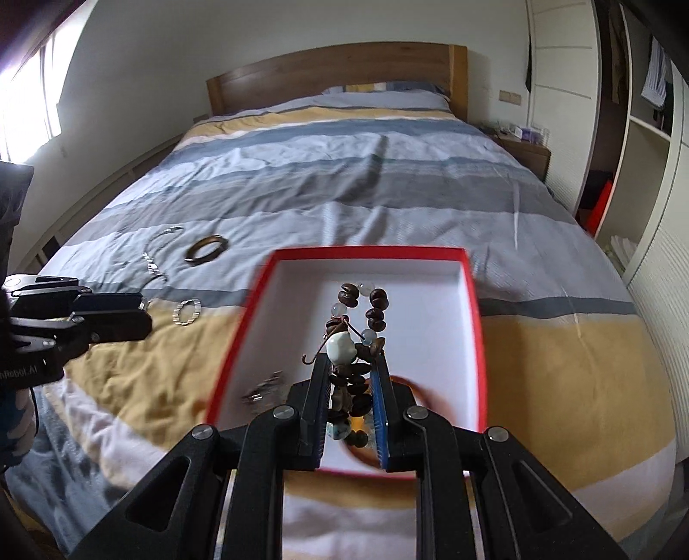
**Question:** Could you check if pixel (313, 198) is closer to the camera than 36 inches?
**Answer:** Yep

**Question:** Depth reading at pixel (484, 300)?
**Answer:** About 9.7 inches.

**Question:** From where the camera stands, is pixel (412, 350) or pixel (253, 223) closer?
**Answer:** It's pixel (412, 350).

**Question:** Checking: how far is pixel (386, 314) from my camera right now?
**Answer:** Around 10.0 inches.

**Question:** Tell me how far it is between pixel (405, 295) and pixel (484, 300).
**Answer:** About 3.3 inches.

